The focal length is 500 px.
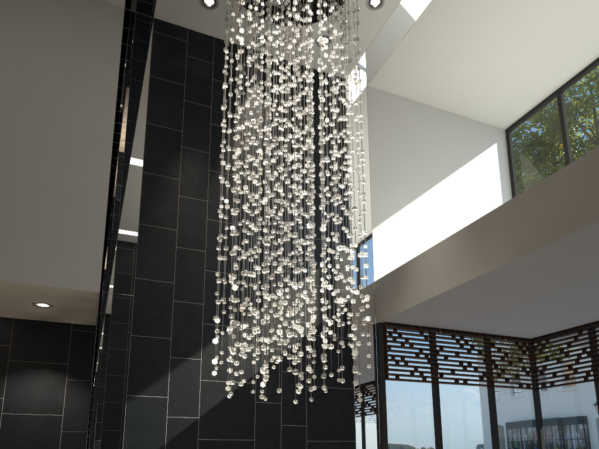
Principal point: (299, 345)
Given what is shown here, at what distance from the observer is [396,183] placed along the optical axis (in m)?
6.29

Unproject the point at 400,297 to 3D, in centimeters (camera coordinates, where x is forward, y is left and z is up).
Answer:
(532, -106, 50)

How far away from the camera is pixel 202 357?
4.88 meters

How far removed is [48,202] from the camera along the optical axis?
4.61 metres

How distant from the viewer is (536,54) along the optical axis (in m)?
5.93

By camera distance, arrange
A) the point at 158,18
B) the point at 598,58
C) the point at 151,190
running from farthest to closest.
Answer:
the point at 598,58 → the point at 158,18 → the point at 151,190

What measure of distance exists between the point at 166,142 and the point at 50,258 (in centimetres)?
170

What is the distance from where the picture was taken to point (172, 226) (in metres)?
5.03

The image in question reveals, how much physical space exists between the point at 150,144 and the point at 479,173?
4.38 meters

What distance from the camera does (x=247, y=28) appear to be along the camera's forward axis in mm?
4321

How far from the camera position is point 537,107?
6774 millimetres

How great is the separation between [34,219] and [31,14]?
2.13 m

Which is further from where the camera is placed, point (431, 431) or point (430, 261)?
point (431, 431)

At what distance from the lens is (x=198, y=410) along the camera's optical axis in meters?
4.76

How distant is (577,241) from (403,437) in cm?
278

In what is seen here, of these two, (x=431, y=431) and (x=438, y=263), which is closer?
(x=438, y=263)

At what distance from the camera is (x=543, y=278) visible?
4.31 meters

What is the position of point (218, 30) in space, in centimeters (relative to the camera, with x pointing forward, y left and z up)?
(558, 90, 349)

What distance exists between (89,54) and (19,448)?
4.08 metres

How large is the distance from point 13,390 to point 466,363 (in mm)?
5127

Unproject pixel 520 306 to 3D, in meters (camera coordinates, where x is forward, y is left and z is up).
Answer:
(5.11, -2.24, 0.40)

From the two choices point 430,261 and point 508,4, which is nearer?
point 430,261

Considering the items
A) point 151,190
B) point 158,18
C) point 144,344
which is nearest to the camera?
point 144,344
